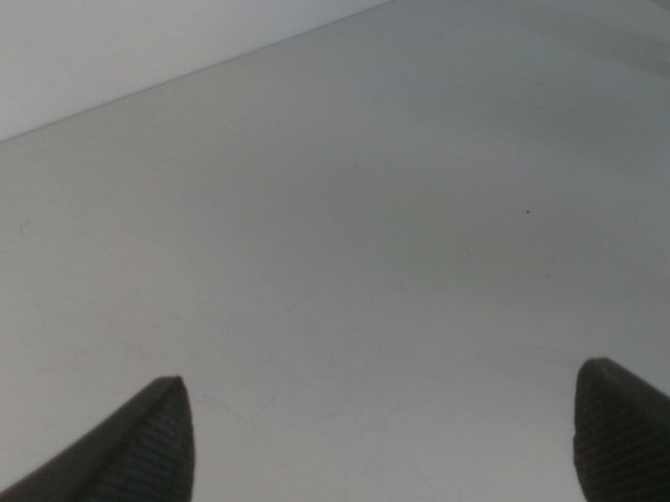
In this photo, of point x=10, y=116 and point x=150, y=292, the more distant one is point x=10, y=116.
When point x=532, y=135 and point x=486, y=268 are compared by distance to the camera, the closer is point x=486, y=268.
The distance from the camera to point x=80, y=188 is 561 millimetres.
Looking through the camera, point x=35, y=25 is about 545 millimetres away.
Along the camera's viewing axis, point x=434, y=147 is 592 millimetres out.
